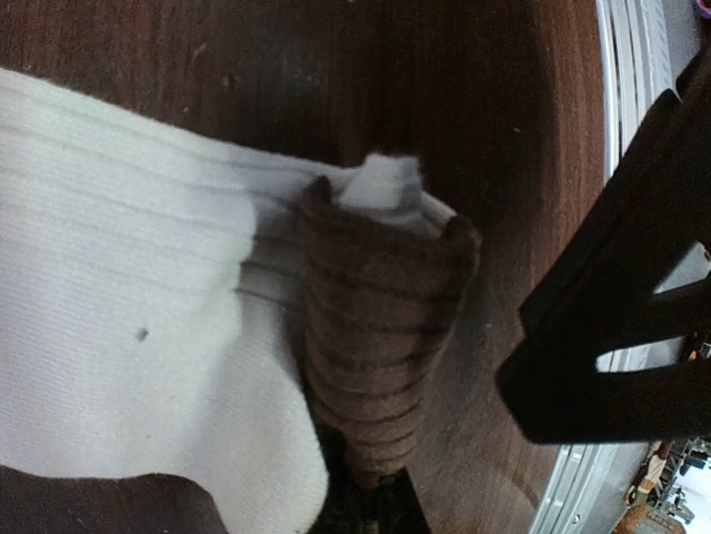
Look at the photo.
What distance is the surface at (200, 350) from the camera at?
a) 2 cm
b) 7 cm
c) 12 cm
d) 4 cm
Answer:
b) 7 cm
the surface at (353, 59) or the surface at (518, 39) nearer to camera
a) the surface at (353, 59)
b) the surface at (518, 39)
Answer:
a) the surface at (353, 59)
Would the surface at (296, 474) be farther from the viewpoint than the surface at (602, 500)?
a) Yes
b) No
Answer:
b) No
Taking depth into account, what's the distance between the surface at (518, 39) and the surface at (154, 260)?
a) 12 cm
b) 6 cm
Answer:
a) 12 cm
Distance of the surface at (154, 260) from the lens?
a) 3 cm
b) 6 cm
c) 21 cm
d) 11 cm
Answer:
b) 6 cm
